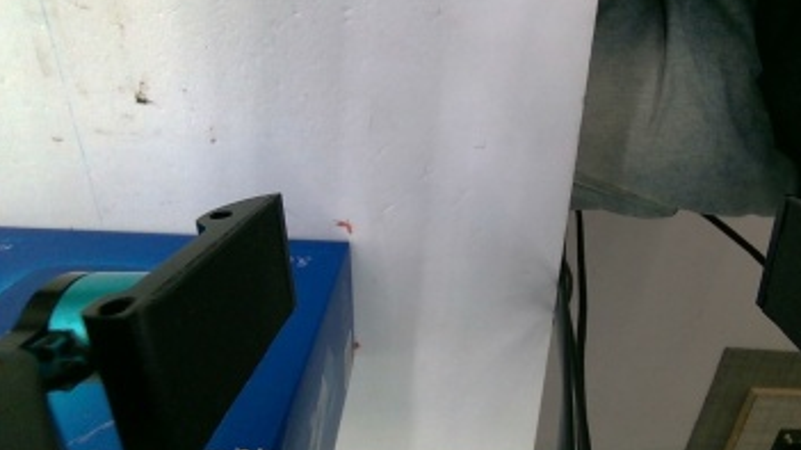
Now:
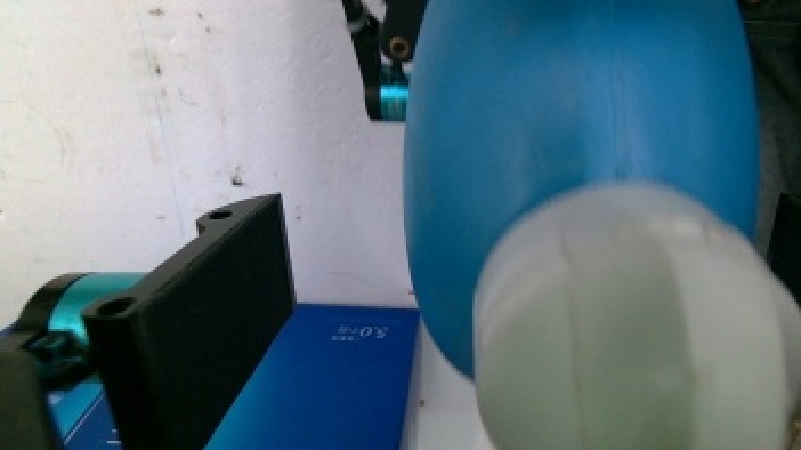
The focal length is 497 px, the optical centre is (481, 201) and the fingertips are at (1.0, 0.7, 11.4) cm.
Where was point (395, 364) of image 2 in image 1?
[316, 293]
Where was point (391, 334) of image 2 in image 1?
[314, 264]
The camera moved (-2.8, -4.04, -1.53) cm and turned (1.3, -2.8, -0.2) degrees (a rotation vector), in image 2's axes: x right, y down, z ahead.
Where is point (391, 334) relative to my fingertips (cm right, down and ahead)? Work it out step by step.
Same point in image 1: (314, 264)
Lens distortion: small
Without the rotation = (314, 264) rotated by (-1.3, 2.8, 0.2) degrees = (340, 274)
Shift in y = 274 - 334 = -60 px
Pixels from centre = 274 - 201 = 73 px
Depth = (focal length × move down - pixels from centre × move ahead) / shift = (497 × (-4.04) - 73 × (-1.53)) / (-60) = (-2007.88 - (-111.69)) / (-60) = -1896.19 / (-60) = 31.6 cm
Right of the camera = (x - centre x) × depth / focal length = (391 - 481) × 31.6 / 497 = -5.7 cm
Down from the camera = (y - centre y) × depth / focal length = (334 - 201) × 31.6 / 497 = 8.5 cm
Offset = (right, down, depth) - fingertips = (-5.7, 8.5, 31.6) - (1.0, 0.7, 11.4) = (-6.7, 7.8, 20.2) cm
Between the fingers? no
